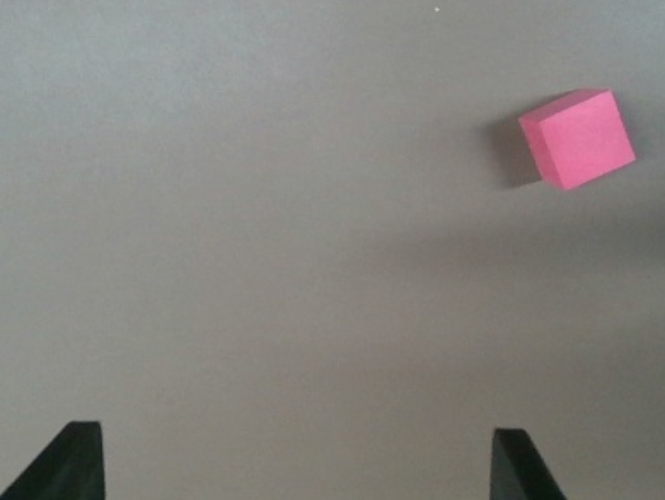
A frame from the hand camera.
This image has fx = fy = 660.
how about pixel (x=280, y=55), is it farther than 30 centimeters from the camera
yes
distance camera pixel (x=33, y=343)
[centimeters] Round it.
Approximately 62 centimeters.
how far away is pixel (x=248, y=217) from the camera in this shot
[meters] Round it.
I'd estimate 0.58 meters.
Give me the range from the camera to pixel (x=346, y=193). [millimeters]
Estimated at 575 millimeters.
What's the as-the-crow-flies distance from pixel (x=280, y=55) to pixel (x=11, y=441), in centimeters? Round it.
Best guess: 45 centimeters.
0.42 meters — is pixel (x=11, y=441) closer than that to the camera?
no
